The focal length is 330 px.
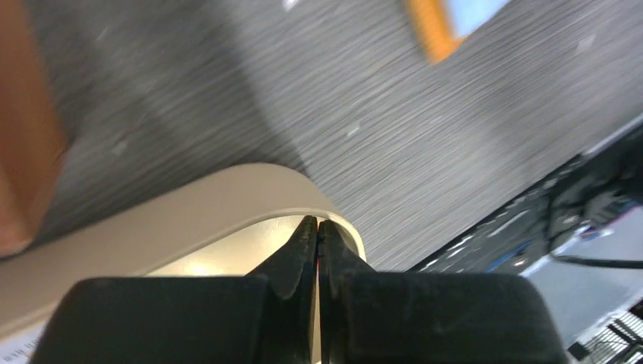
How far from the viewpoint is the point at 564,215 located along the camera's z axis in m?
0.28

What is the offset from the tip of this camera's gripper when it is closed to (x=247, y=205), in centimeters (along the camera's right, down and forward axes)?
(-2.4, -1.0, -3.2)

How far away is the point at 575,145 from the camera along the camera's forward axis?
246 mm

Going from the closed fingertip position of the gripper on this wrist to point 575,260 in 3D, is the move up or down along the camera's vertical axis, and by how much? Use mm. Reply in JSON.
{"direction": "down", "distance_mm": 68}

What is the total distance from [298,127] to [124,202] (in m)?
0.07

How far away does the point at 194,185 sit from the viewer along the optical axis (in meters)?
0.13

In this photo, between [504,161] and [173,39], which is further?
[504,161]

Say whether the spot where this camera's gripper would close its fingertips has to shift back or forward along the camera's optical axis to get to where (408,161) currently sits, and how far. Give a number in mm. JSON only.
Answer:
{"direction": "forward", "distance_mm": 28}

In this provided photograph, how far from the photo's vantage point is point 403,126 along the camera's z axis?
0.16m

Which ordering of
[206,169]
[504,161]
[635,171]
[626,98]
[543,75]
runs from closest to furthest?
1. [206,169]
2. [543,75]
3. [504,161]
4. [626,98]
5. [635,171]

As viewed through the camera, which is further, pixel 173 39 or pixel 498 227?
pixel 498 227

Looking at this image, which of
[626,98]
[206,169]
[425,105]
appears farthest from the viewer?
[626,98]

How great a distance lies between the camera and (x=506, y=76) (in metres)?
0.18

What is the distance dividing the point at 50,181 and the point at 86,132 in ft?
0.09

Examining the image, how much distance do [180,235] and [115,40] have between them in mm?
63

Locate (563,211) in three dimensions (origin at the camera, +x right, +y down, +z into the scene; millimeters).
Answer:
(206, 23, 276)

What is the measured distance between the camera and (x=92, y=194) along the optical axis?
11.7 cm

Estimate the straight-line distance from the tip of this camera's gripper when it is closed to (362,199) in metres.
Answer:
0.04

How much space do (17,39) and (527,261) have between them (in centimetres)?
37.3

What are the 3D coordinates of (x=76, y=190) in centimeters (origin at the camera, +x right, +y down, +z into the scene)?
(-8.6, 0.2, 11.4)

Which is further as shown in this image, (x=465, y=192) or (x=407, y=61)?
(x=465, y=192)

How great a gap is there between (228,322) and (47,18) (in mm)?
106

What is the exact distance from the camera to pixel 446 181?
0.659 ft

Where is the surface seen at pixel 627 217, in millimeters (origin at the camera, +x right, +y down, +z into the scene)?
(346, 37, 366)

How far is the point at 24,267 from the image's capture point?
0.11 m

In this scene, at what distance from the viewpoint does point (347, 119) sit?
0.15 m

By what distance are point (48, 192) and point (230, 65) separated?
0.07m
